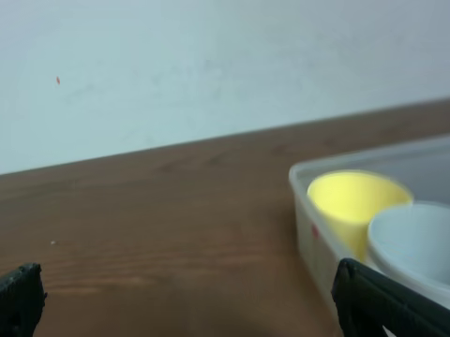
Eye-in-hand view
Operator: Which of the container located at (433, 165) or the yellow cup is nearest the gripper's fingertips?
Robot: the yellow cup
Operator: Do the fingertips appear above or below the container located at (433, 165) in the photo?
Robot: below
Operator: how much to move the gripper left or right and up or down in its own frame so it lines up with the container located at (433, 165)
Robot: 24.9 cm right, then 5.6 cm down
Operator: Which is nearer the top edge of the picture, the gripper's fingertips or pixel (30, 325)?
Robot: the gripper's fingertips
